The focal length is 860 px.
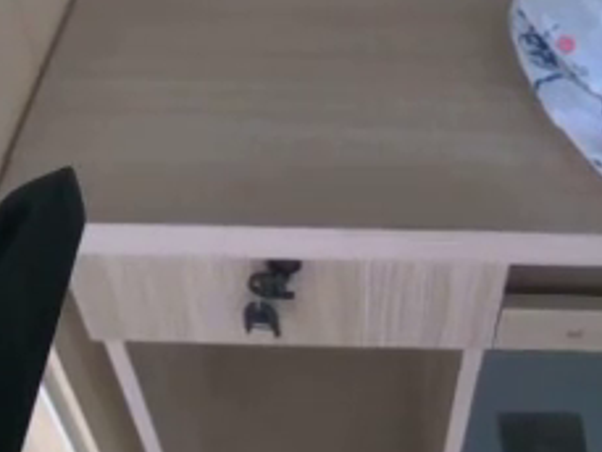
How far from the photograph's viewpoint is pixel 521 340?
1.983 feet

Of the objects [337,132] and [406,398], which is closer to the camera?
[337,132]

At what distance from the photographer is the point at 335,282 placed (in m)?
0.555

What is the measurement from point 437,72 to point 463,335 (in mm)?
184

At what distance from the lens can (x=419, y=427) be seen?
102.4cm

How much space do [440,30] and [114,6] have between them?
0.792 feet

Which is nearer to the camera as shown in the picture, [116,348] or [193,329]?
[193,329]

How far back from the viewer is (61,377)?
25.82 inches

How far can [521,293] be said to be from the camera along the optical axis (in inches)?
22.99

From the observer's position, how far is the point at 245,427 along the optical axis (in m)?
1.034

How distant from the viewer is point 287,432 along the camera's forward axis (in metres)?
1.030

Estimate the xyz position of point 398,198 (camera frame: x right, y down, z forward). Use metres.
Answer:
(0.061, -0.016, 0.522)

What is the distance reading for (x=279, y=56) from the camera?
0.607 meters

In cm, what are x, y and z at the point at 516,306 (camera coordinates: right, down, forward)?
(14.8, 5.5, 57.8)

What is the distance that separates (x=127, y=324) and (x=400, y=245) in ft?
0.692

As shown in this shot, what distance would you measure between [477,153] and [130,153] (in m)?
0.219

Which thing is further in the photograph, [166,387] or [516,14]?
[166,387]

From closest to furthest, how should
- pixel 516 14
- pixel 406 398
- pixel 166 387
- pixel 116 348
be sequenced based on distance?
pixel 516 14
pixel 116 348
pixel 166 387
pixel 406 398

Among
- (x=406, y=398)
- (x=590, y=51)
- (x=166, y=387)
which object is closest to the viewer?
(x=590, y=51)

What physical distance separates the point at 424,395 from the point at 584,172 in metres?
0.483

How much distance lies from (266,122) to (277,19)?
0.348 ft

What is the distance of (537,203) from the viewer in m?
0.516

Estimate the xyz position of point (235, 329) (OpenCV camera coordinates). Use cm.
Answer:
(-4.3, 7.2, 59.5)
